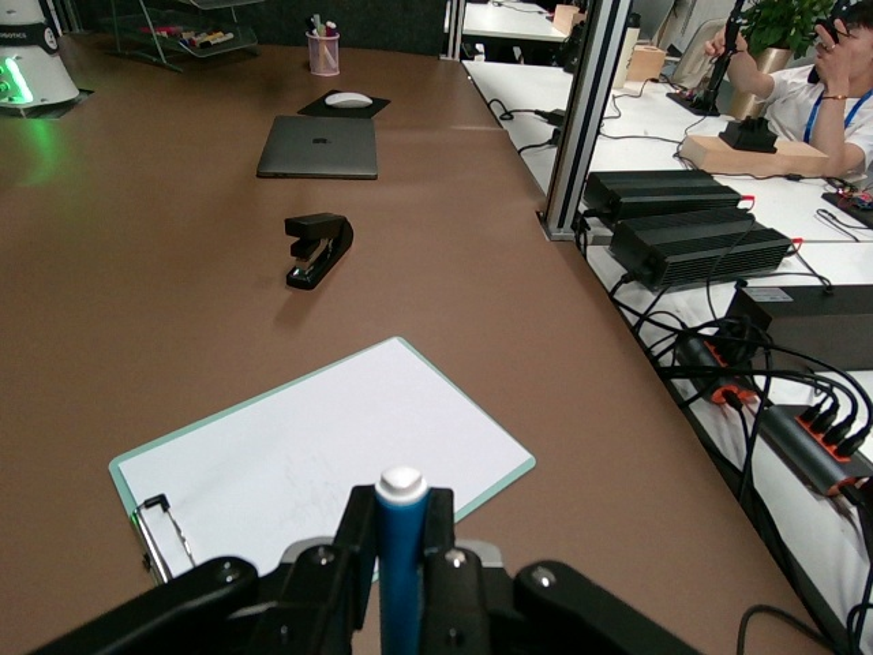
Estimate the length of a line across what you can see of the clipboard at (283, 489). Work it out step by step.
Physical size ≈ 30.8 cm
Edge pixels: (145, 549), (478, 406)
Apparent size = sqrt((478 - 145)^2 + (549 - 406)^2) = 362 px
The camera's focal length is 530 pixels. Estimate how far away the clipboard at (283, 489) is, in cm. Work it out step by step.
Distance = focal length * physical size / apparent size = 530 * 30.8 / 362 = 45.1 cm
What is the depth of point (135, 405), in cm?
50.0
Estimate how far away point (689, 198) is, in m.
0.880
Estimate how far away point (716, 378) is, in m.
0.562
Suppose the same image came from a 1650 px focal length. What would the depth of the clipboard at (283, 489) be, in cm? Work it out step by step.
Distance = focal length * physical size / apparent size = 1650 * 30.8 / 362 = 140.4 cm
